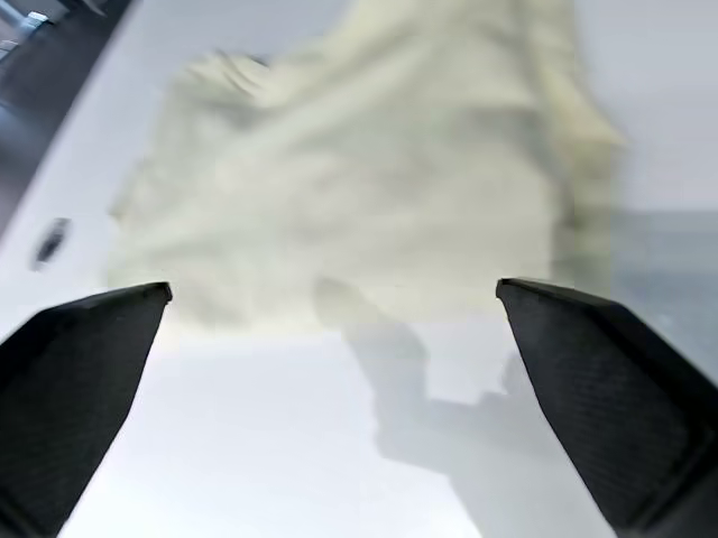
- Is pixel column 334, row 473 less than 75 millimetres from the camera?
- no
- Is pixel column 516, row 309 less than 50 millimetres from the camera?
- no
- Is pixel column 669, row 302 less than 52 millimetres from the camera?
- no
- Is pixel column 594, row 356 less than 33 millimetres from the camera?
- no
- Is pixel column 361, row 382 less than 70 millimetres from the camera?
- no
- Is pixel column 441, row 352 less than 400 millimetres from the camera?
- yes
